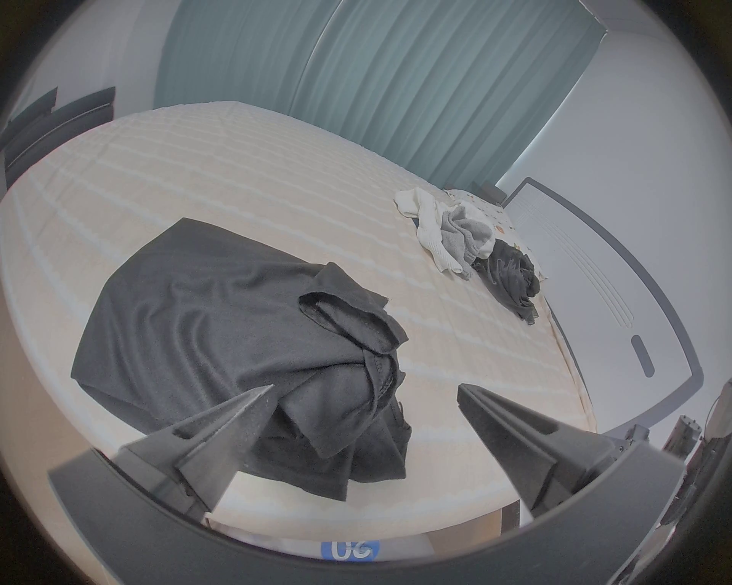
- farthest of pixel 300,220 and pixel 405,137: Pixel 405,137.
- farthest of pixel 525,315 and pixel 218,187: Pixel 525,315.
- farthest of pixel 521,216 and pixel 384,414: Pixel 521,216.
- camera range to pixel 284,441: 11 centimeters.
